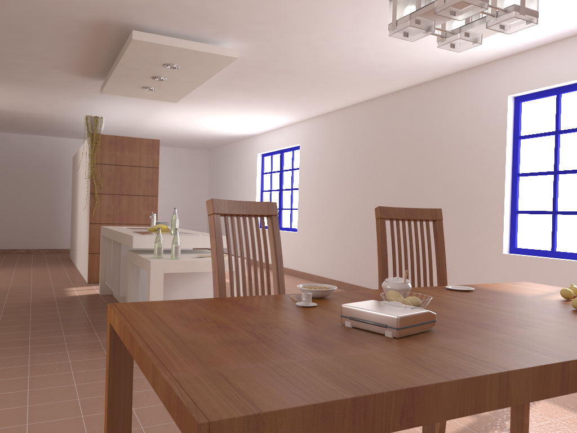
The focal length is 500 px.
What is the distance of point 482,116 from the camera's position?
4.79 metres

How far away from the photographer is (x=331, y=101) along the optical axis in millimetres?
6533

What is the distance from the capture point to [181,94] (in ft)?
19.0

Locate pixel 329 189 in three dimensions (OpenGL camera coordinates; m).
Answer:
(0.59, 0.39, -7.24)

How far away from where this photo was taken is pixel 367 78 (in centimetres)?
541

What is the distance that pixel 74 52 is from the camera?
4.79 metres

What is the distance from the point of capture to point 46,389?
2764mm

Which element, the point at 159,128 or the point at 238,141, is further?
the point at 238,141

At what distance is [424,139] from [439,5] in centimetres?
429

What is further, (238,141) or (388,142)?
(238,141)

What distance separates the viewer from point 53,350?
351 cm

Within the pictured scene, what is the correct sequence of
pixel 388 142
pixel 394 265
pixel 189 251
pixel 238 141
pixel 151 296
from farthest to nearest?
pixel 238 141 > pixel 388 142 > pixel 189 251 > pixel 151 296 > pixel 394 265

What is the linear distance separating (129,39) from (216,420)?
399cm

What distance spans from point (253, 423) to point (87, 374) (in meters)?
2.72

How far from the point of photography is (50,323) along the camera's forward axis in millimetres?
4336

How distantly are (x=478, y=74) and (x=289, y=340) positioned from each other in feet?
14.7

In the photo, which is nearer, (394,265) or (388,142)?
(394,265)

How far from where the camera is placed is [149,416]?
245 cm

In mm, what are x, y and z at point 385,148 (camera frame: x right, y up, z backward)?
(1186, 828, -6097)

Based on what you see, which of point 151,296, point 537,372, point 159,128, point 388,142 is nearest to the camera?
point 537,372

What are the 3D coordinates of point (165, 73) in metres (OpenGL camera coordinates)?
(-1.21, 1.41, -4.92)

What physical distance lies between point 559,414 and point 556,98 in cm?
270

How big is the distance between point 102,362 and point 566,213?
3.73 m
